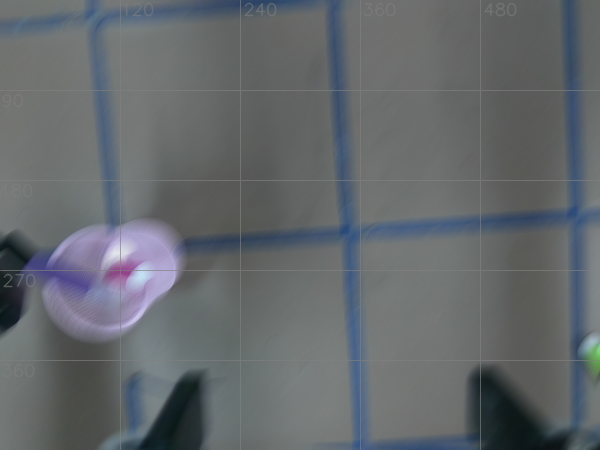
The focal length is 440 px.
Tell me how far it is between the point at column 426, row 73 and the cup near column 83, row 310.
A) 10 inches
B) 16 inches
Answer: B
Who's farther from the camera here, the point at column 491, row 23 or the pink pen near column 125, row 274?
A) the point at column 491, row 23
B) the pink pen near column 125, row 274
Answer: A
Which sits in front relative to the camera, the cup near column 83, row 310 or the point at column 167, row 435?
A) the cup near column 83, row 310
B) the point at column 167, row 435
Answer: B
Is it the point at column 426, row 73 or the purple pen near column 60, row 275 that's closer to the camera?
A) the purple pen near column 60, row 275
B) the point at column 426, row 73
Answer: A
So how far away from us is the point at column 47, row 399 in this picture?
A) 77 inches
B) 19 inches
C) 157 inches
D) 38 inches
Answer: B
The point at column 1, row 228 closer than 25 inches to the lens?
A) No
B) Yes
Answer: B
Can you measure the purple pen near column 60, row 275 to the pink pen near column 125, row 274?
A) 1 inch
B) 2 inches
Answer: B
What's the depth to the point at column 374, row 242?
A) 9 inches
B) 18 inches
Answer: B
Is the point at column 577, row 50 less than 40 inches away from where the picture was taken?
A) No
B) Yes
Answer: B
